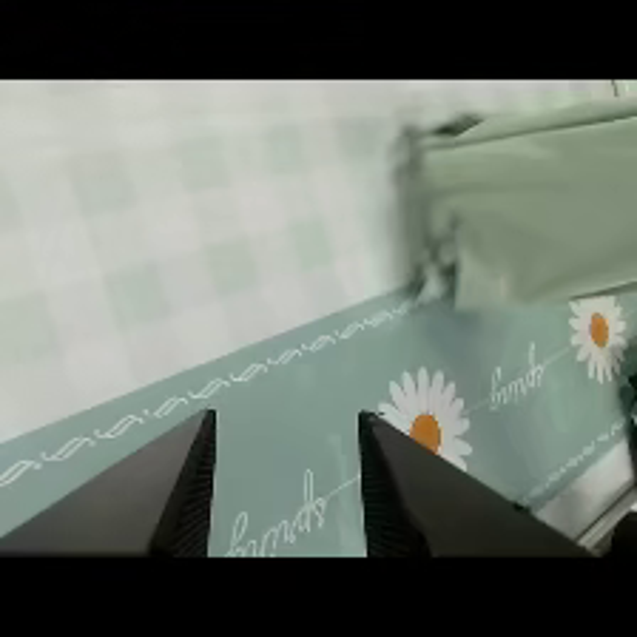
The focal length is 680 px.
Say which is nearer to the lens: the point at column 18, row 183 or the point at column 564, row 399.

The point at column 18, row 183

Say which is nearer to the lens: the point at column 129, row 240 or the point at column 547, row 456.

The point at column 129, row 240

Say which is nearer to the lens: the point at column 405, row 302 or the point at column 186, row 368.

The point at column 186, row 368

